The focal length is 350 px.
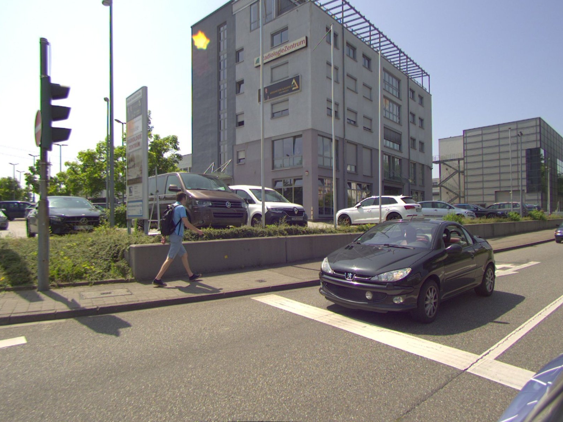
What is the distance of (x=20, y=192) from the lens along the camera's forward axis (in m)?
48.7

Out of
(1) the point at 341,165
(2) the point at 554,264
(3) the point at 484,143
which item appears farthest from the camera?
(3) the point at 484,143

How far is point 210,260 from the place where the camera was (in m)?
7.74

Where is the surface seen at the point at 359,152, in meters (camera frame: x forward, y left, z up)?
(32.12, -7.00, 5.15)

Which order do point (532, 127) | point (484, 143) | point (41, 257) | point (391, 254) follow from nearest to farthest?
1. point (391, 254)
2. point (41, 257)
3. point (532, 127)
4. point (484, 143)

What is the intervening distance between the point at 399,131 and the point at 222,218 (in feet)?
111

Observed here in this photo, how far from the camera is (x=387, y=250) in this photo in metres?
5.25

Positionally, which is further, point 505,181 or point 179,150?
point 505,181

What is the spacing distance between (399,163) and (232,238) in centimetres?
3399

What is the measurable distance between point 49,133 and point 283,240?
582 cm

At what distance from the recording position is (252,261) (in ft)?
28.1

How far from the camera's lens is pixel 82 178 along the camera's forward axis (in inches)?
1019

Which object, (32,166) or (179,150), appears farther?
(32,166)

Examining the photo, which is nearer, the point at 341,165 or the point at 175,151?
the point at 175,151

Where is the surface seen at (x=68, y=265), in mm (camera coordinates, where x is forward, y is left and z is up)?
(6160, 3873, -962)

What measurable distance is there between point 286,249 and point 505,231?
67.4ft

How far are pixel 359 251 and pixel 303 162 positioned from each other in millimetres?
21860

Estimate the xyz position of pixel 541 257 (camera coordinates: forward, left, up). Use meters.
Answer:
(12.51, -8.89, -1.53)

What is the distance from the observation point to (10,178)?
48.3 meters

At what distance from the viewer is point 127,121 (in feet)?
27.5

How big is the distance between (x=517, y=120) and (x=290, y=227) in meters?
61.8

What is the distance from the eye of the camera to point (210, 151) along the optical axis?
3416 cm

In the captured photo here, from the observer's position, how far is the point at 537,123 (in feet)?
182
